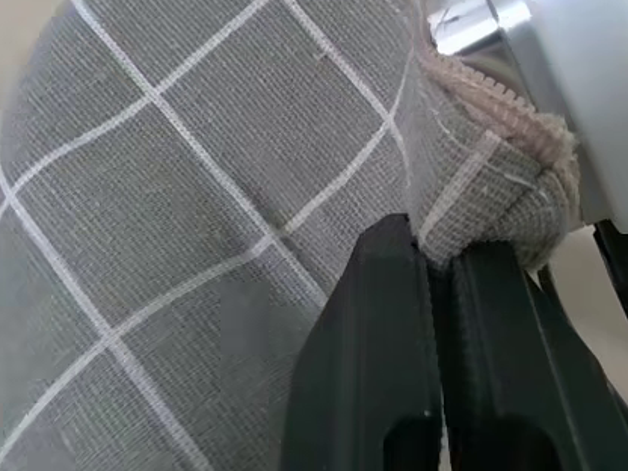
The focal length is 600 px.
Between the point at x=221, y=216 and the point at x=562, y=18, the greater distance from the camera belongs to the point at x=221, y=216.
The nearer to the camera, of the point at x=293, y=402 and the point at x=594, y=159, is the point at x=293, y=402.
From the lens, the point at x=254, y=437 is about 0.096m away.
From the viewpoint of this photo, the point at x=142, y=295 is 0.107m away.
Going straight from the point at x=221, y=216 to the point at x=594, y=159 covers 0.067m.
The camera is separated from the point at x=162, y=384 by 0.099m.
